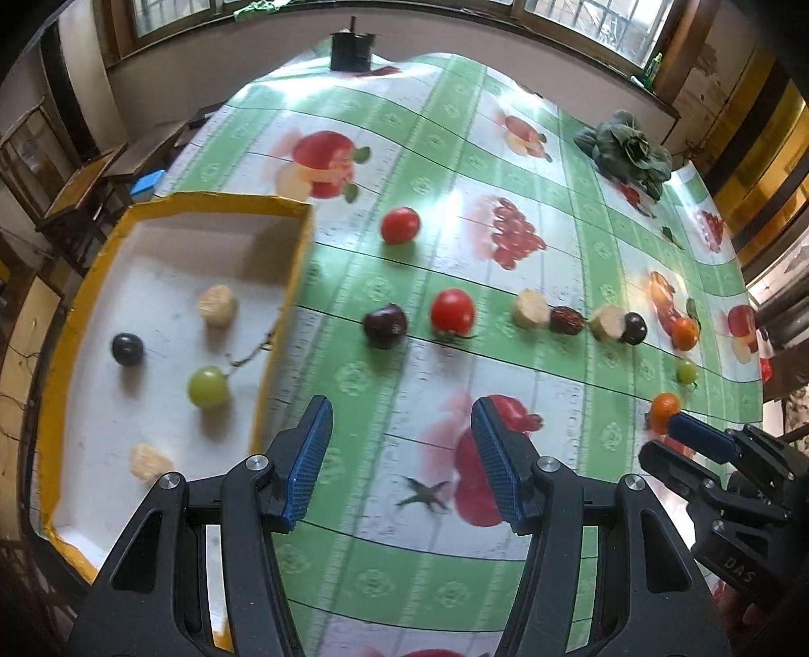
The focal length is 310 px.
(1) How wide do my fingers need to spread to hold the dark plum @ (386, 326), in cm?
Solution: roughly 2.8 cm
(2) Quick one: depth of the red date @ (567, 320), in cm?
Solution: Roughly 21.4 cm from the viewpoint.
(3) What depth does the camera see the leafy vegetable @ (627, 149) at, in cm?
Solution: Somewhere near 31.8 cm.
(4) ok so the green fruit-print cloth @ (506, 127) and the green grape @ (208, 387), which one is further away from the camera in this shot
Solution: The green fruit-print cloth, by depth.
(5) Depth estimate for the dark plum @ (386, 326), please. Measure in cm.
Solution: About 19.2 cm from the camera.
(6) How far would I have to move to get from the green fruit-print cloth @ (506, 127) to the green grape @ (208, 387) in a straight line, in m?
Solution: approx 0.436 m
